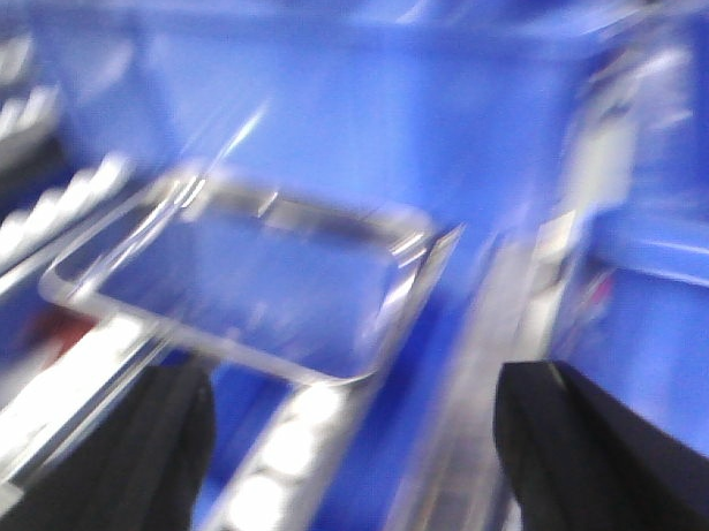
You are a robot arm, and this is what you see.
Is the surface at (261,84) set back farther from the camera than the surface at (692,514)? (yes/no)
Yes
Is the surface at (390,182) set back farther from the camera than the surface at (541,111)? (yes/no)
Yes
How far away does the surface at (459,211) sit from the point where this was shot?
17.6 inches
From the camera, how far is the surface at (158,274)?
17.7 inches
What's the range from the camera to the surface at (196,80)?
18.7 inches
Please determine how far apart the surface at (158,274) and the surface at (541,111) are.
12.0 inches
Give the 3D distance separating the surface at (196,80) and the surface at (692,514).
19.0 inches
